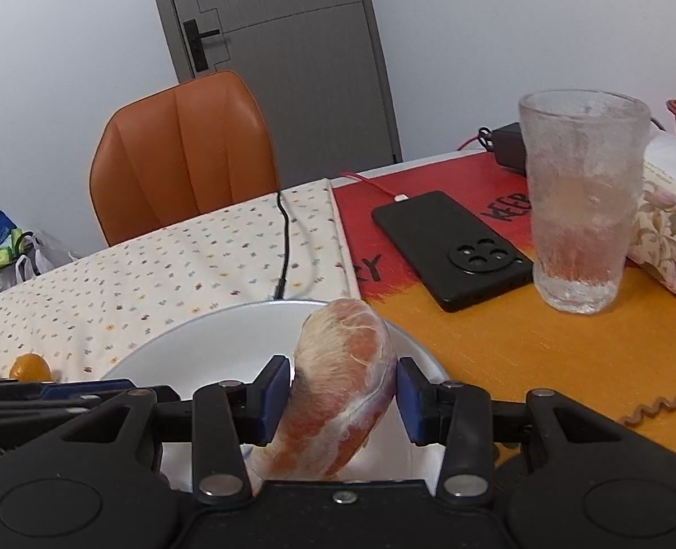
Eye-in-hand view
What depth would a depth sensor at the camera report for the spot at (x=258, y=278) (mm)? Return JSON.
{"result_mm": 352}

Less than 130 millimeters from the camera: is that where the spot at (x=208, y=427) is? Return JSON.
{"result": true}

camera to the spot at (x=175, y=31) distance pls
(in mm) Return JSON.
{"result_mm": 1459}

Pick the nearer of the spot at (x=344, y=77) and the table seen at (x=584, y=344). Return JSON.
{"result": "table seen at (x=584, y=344)"}

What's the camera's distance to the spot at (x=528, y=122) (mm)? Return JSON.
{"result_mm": 196}

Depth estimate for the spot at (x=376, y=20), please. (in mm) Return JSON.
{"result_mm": 1567}

